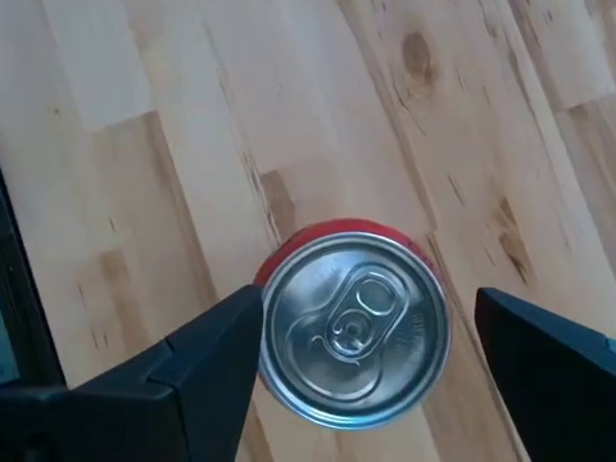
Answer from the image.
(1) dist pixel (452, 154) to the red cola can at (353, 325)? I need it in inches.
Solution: 6.3 inches
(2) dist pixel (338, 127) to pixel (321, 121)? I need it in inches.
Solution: 0.4 inches
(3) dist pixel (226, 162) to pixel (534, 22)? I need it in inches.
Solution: 8.1 inches
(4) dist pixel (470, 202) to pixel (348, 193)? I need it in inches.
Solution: 2.8 inches
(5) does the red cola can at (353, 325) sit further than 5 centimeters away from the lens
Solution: yep
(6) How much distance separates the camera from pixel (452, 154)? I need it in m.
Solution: 0.239 meters
